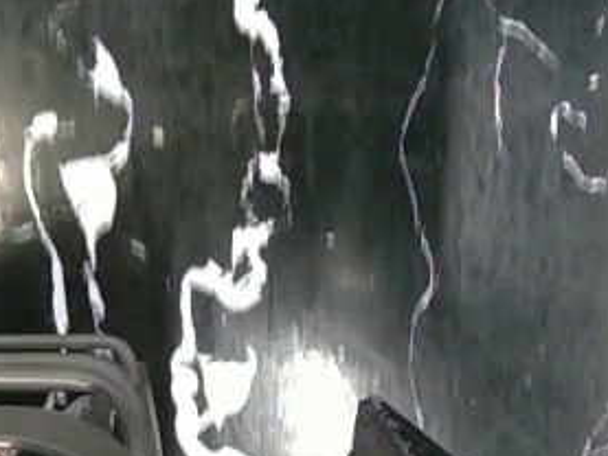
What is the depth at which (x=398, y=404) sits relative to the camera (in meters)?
0.230

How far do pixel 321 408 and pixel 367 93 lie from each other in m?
0.084

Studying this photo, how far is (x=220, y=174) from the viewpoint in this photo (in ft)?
0.706

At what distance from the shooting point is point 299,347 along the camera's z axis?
0.226 meters

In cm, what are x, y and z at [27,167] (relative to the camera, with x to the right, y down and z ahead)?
(-7.0, -1.5, 21.4)

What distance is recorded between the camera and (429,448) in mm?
110

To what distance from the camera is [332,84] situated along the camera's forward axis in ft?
0.692

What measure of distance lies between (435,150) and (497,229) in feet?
0.084

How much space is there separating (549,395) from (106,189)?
0.420ft

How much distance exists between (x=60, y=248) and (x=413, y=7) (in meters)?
0.105

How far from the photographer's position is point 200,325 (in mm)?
224

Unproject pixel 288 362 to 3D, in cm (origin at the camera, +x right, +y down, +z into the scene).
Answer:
(-0.4, 3.6, 22.7)

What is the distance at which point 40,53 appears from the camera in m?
0.208

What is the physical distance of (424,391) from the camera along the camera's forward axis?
230mm
